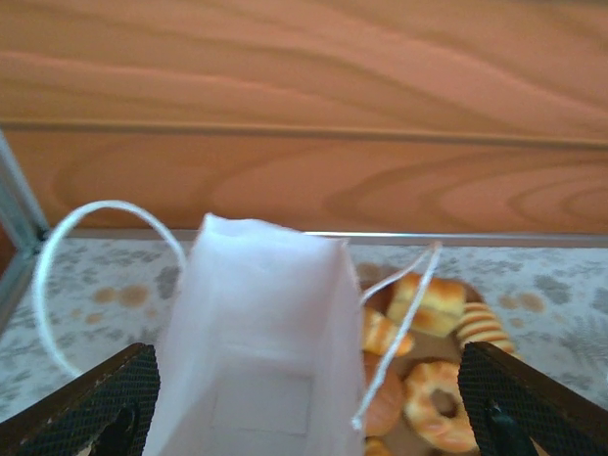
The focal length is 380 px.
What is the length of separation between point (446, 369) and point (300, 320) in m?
0.220

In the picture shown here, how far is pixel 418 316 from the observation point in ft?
1.692

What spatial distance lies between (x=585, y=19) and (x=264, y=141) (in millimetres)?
443

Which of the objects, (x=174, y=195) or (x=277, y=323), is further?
(x=174, y=195)

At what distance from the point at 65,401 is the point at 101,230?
25.44 inches

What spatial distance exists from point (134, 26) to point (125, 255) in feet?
1.074

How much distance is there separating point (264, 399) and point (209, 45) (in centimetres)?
43.7

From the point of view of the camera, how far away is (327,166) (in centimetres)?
61.0

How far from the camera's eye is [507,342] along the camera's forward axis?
1.630ft

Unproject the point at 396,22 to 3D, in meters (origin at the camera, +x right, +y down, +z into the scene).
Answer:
(0.113, -0.254, 0.469)

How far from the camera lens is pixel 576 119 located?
581mm

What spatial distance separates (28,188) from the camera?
59.1 cm

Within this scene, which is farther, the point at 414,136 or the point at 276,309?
the point at 414,136

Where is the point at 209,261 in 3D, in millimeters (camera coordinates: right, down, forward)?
(-75, 27, 302)

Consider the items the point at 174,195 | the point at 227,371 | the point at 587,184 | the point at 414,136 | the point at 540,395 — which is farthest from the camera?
the point at 587,184

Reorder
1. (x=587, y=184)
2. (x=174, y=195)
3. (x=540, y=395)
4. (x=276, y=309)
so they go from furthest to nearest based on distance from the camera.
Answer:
(x=587, y=184), (x=174, y=195), (x=276, y=309), (x=540, y=395)

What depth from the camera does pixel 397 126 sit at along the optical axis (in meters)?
0.571

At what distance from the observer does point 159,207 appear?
63.7cm

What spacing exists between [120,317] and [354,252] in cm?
36.8

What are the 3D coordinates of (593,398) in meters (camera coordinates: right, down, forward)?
(0.379, 0.224, 0.495)

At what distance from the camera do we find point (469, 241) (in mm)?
697

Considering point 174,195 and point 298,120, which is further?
point 174,195

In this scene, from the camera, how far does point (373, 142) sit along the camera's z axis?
586mm
